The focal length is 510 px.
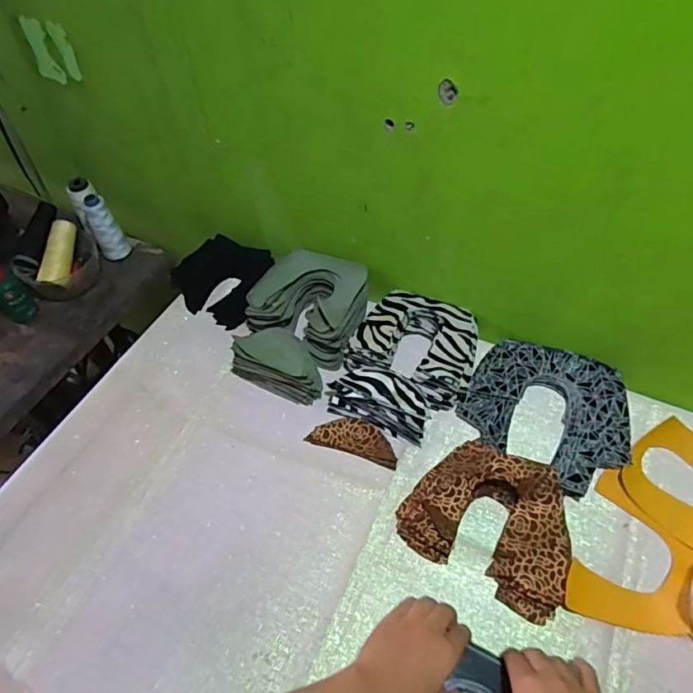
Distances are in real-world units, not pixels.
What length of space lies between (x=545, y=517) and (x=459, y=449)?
4.52 inches

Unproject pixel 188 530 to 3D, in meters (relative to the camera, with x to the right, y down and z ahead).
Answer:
(-0.185, 0.216, 0.596)

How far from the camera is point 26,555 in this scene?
0.581 meters

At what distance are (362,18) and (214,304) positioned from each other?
44.6 centimetres

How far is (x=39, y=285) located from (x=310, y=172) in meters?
0.450

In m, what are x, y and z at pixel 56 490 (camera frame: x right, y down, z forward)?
(-0.355, 0.176, 0.623)

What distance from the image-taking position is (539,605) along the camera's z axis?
513mm

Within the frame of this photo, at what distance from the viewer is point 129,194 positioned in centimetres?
93.2

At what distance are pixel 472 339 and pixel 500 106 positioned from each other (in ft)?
0.958

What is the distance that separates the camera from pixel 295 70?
1.905ft

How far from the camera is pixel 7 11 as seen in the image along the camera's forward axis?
72.9cm

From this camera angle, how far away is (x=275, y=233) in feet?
2.546

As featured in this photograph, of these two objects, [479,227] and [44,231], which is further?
[44,231]

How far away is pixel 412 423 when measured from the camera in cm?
60.9

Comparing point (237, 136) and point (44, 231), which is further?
point (44, 231)

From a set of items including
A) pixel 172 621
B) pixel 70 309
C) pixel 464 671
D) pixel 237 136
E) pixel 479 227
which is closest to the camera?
pixel 464 671

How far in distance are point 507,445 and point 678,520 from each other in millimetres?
196

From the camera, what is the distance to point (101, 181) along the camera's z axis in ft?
3.132

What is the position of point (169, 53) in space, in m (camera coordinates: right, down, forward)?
(-0.232, -0.384, 0.666)

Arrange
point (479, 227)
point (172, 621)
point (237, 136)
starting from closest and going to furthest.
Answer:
1. point (172, 621)
2. point (479, 227)
3. point (237, 136)

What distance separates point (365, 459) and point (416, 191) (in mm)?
329

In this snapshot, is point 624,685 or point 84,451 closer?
point 624,685

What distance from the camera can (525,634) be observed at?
50.7 cm
